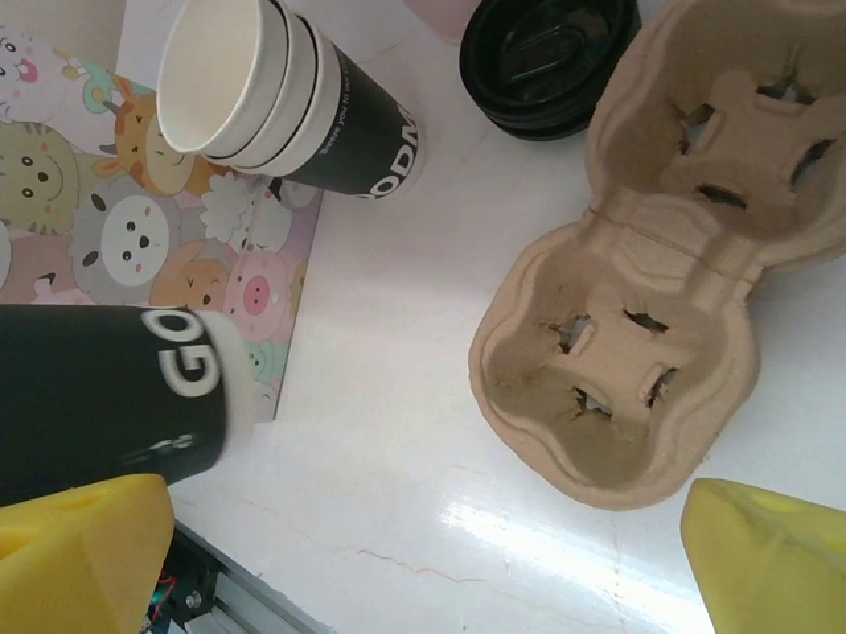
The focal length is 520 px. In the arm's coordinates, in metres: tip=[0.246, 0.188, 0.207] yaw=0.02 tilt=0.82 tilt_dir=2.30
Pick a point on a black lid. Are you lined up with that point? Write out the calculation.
Black lid: at (538, 58)
Going straight down, the gripper lands at: (644, 429)
Error right in the picture ≈ -0.042 m
Error up in the picture ≈ 0.192 m
Picture right, in the arm's axes = (cos(yaw), sin(yaw)) = (cos(0.02), sin(0.02)) = (1.000, 0.020)
Picture up, in the arm's axes = (-sin(yaw), cos(yaw)) = (-0.020, 1.000)
Move = error right × picture right + error up × picture up = -0.042 × (1.000, 0.020) + 0.192 × (-0.020, 1.000) = (-0.046, 0.191) m
Goal = tip + move = (0.246, 0.188) + (-0.046, 0.191) = (0.200, 0.379) m
Distance to move = √((-0.046)² + 0.191²) = 0.196 m
Lined up (within 0.02 m)? 0.196 ≥ 0.02, so no
